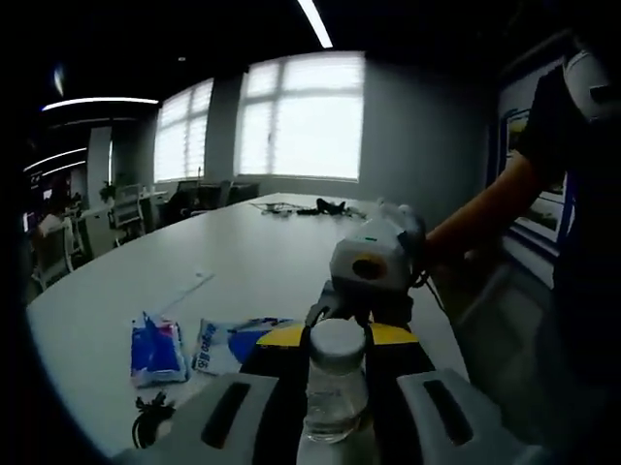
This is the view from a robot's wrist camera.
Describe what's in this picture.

A gripper with yellow-marked jaws is at a clear container with a whitish lid over a long white table in a dim office, with blue-and-white packets on the left and a person's arm reaching in from the right.

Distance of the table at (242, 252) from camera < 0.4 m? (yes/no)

No.

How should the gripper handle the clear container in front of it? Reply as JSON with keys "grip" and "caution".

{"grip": "close evenly on both sides and keep it upright", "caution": "use gentle force so it isn't crushed or tipped"}

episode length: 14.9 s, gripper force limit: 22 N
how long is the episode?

14.9 s

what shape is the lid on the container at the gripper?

It's round.

